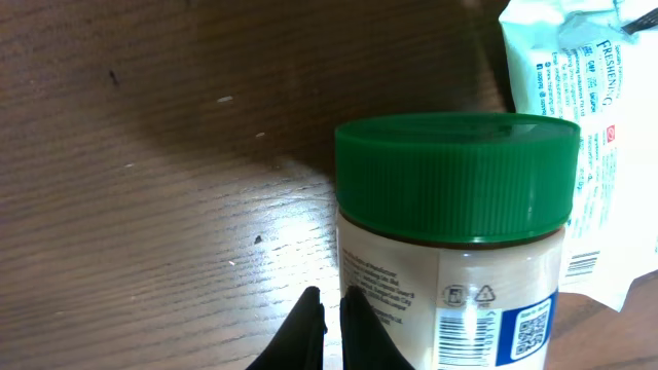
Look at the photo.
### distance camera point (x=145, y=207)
~12.9 cm

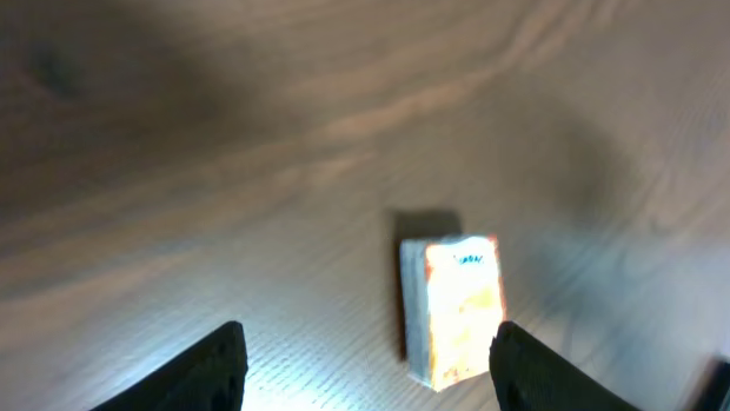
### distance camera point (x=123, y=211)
~14.8 cm

